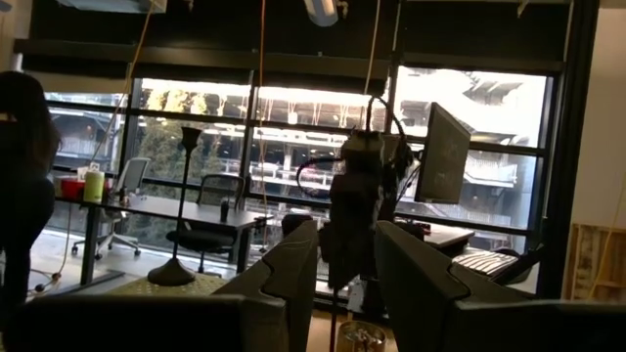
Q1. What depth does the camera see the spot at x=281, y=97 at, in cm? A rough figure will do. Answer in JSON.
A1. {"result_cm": 326}

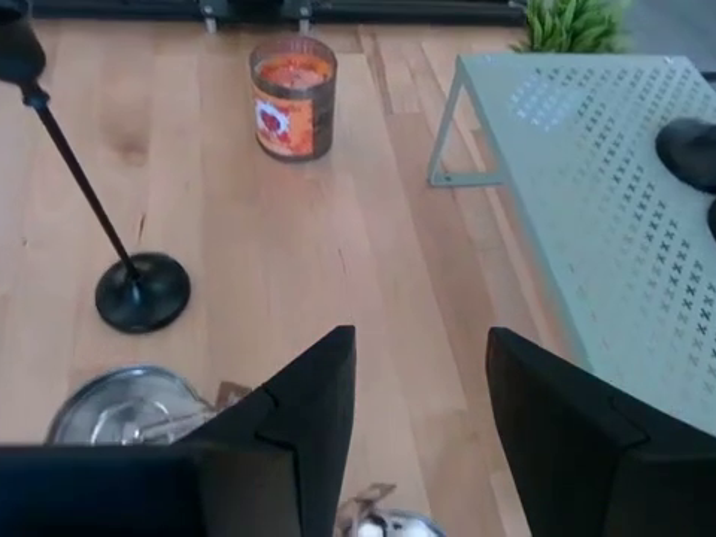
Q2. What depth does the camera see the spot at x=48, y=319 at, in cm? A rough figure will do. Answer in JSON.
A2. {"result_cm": 37}

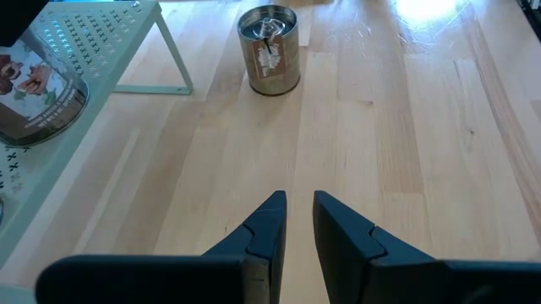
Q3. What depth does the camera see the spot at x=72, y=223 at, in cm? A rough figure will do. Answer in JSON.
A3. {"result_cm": 32}

